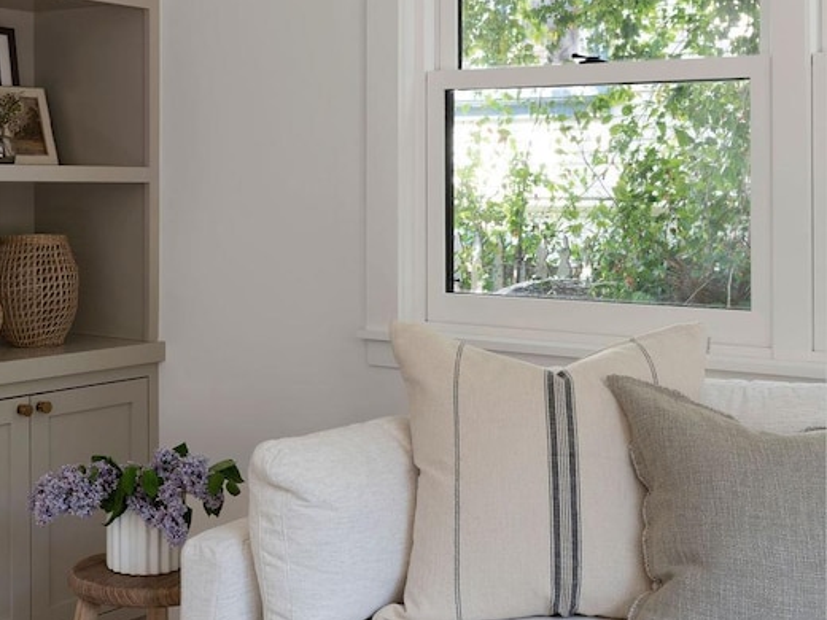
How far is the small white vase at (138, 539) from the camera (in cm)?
262.1
